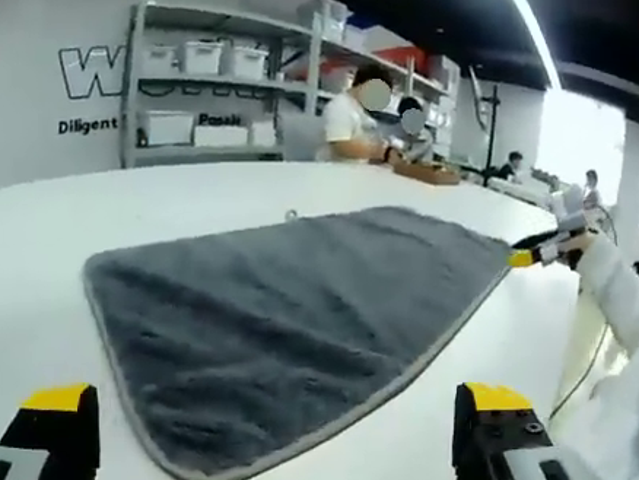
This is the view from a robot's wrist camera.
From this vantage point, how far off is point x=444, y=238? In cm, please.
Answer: approximately 57.3cm
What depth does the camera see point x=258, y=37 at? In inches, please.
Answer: approximately 100.3in
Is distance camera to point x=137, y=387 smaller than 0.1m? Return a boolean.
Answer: false
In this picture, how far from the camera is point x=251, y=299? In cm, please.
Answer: approximately 28.5cm
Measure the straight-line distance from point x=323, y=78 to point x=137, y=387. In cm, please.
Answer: approximately 331.9cm
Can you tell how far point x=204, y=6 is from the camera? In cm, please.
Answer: approximately 167.1cm
